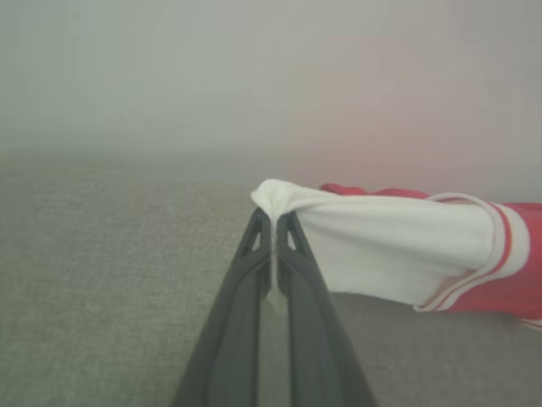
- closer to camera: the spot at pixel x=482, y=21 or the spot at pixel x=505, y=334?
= spot at pixel x=505, y=334
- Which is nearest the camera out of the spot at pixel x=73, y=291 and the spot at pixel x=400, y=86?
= spot at pixel x=73, y=291
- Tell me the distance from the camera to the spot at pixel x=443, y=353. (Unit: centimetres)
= 16.7
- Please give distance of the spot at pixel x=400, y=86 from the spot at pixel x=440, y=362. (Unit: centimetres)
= 27.7
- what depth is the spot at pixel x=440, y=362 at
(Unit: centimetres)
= 16.3
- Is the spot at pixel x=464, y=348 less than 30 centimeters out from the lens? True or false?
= True
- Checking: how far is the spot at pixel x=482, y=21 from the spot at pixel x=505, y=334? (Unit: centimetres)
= 28.7
